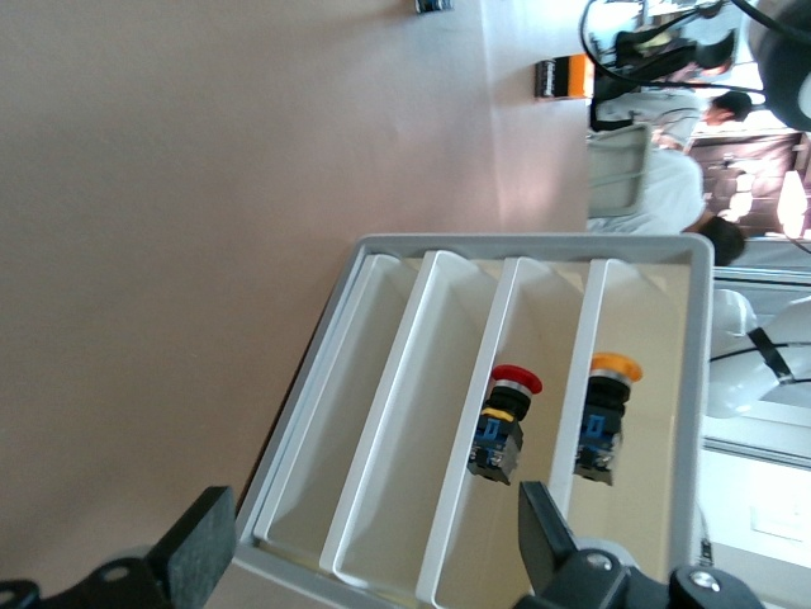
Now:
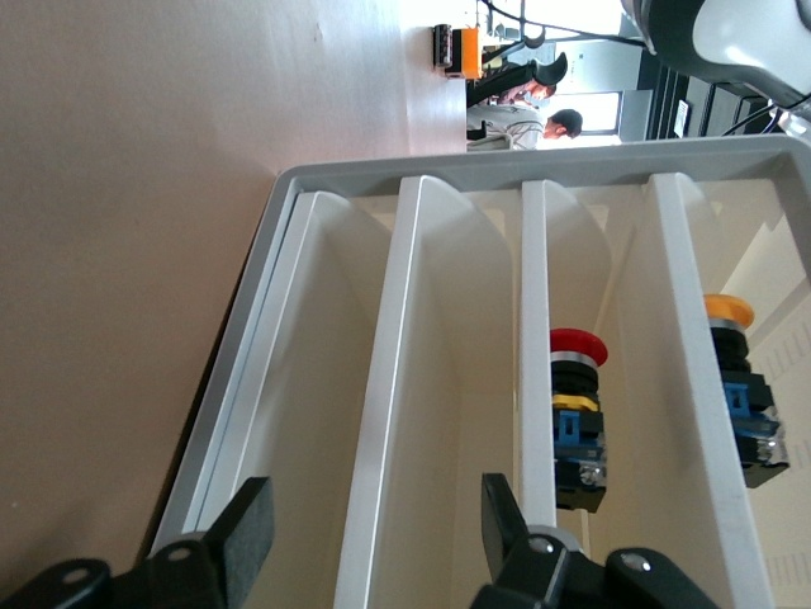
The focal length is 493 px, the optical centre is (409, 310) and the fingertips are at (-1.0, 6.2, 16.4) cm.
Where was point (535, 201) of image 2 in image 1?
[509, 273]
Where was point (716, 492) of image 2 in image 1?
[553, 479]
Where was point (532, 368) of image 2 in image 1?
[473, 389]
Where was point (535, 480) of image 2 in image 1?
[456, 457]
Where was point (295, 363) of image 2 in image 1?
[354, 364]
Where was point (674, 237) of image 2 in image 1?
[588, 310]
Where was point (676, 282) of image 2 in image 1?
[577, 343]
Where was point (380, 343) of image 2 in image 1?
[391, 362]
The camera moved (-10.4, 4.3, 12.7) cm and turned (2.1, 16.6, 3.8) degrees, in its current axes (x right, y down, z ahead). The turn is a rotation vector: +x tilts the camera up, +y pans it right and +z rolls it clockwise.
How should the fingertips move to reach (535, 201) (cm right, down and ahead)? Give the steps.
In image 1: (509, 273)
Lens distortion: small
With the camera's turn undone = (509, 273) rotated by (-2.1, -16.6, -3.8) degrees = (363, 290)
Shift in x = 363 - 535 = -172 px
Pixels from centre = 363 - 409 = -46 px
Depth = (focal length * move right - pixels from centre * move ahead) / shift = (493 * (-10.4) - (-46) * 12.7) / (-172) = (-5127.2 - (-584.2)) / (-172) = -4543 / (-172) = 26.4 cm
Right of the camera = (x - centre x) * depth / focal length = (535 - 409) * 26.4 / 493 = 6.7 cm
Down from the camera = (y - centre y) * depth / focal length = (201 - 310) * 26.4 / 493 = -5.8 cm
From the fingertips = (right, down, depth) - fingertips = (6.7, -5.8, 26.4) - (-1.0, 6.2, 16.4) = (7.7, -12.0, 10.0) cm
Between the fingers? no
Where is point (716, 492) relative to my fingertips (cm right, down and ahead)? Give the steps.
In image 1: (553, 479)
Lens distortion: small
With the camera's turn undone = (553, 479) rotated by (-2.1, -16.6, -3.8) degrees = (418, 487)
Shift in x = 418 - 716 = -298 px
Pixels from centre = 418 - 409 = 9 px
Depth = (focal length * move right - pixels from centre * move ahead) / shift = (493 * (-10.4) - 9 * 12.7) / (-298) = (-5127.2 - 114.3) / (-298) = -5241.5 / (-298) = 17.6 cm
Right of the camera ~ 11.1 cm
Down from the camera ~ 6.6 cm
From the fingertips = (right, down, depth) - fingertips = (11.1, 6.6, 17.6) - (-1.0, 6.2, 16.4) = (12.1, 0.4, 1.2) cm
Between the fingers? no
